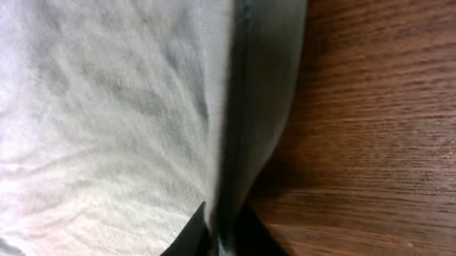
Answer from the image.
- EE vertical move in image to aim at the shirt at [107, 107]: up
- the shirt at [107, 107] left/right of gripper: left
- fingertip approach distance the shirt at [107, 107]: 22 mm
